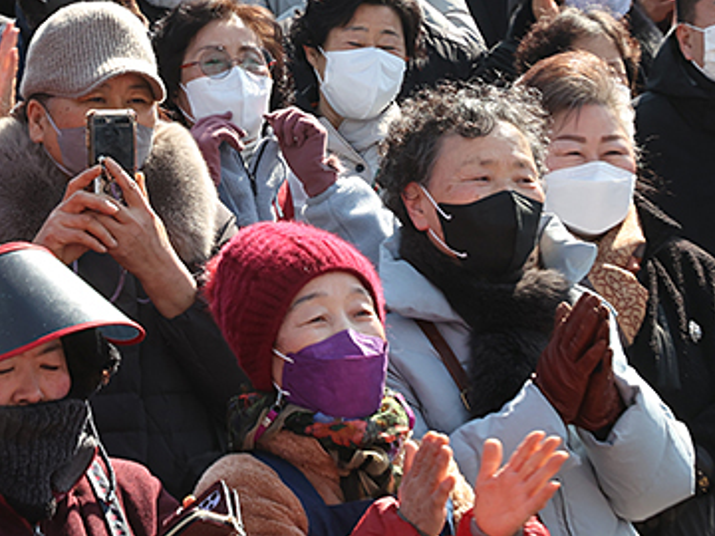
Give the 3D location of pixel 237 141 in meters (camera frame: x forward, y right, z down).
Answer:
(4.55, -0.29, -0.31)

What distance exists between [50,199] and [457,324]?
2.94 feet

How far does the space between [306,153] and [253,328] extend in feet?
3.92

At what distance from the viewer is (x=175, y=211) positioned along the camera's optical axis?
391 cm

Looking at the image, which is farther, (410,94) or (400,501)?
(410,94)

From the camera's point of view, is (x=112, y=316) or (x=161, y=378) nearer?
(x=112, y=316)

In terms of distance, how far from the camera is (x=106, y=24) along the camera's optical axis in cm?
405

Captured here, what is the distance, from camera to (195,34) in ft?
15.5

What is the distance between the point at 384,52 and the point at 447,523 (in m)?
1.91

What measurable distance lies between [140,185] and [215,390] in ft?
1.44

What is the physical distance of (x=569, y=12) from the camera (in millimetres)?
5179

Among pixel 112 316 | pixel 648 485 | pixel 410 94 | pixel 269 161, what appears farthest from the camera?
pixel 410 94

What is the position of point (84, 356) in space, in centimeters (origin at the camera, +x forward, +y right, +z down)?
(310, -46, 15)

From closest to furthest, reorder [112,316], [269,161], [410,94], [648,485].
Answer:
[112,316] < [648,485] < [269,161] < [410,94]

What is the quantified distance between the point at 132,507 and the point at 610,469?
989mm

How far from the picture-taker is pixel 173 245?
152 inches

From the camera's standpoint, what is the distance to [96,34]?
13.2ft

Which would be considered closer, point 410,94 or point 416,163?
point 416,163

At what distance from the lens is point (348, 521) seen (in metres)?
3.30

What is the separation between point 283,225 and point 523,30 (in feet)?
8.17

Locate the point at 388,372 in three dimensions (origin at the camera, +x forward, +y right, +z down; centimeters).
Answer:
(377, 6, 21)

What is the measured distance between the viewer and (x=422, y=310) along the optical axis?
3.80 metres

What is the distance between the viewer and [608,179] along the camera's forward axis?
424 centimetres
